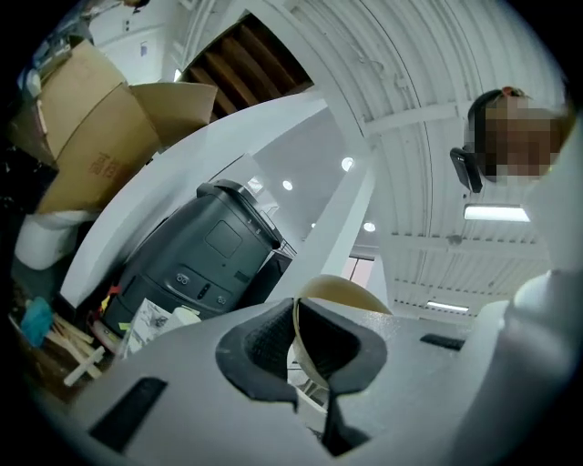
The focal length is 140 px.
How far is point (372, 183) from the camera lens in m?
1.24

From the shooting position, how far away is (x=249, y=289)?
987 millimetres

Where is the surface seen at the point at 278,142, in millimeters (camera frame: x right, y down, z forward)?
(-401, -2449, 3414)

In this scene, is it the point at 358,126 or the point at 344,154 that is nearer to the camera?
the point at 358,126

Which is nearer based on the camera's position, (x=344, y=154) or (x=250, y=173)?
(x=250, y=173)

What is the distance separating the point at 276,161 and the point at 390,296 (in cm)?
567.9

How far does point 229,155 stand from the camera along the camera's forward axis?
1.02 meters

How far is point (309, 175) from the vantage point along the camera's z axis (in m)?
4.20

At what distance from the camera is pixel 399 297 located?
330.4 cm

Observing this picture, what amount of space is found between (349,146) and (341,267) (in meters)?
1.36

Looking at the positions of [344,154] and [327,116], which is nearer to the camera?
[327,116]

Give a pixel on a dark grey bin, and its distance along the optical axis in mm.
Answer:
[201,255], 514 mm

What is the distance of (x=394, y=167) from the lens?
1.47 metres

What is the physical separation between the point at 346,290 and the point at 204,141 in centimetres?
72.8

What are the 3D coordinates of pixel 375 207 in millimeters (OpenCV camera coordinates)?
(1402, -387, 2110)

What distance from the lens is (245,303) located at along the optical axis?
2.951 ft

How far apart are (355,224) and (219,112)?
2.01m

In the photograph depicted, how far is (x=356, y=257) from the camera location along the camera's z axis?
5.45 metres
